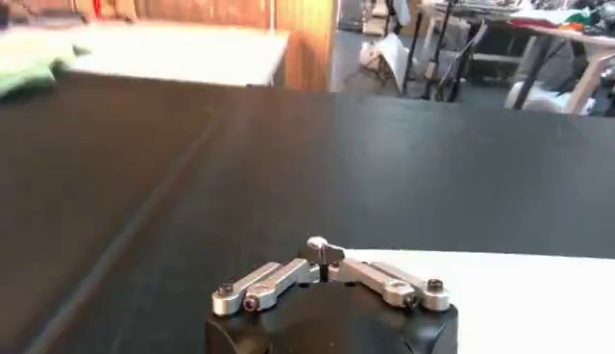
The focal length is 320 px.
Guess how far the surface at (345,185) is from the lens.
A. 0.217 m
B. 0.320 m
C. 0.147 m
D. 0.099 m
B.

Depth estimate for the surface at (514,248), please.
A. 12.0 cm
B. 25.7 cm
B.

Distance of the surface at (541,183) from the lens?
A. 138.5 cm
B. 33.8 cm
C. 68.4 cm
B.

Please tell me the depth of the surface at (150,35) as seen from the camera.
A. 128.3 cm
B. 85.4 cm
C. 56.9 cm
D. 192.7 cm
B.

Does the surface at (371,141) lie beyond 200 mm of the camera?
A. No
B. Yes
B.

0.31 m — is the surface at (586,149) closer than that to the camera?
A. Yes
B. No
B.

